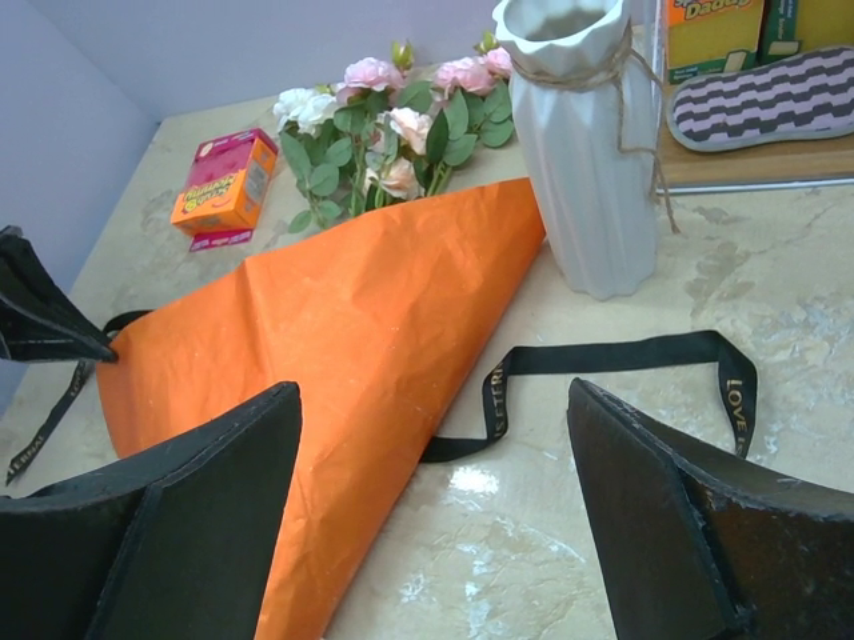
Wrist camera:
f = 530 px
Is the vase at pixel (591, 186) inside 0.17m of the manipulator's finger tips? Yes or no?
No
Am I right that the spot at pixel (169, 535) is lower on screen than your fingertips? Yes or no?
Yes
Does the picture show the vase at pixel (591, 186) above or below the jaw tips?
Above
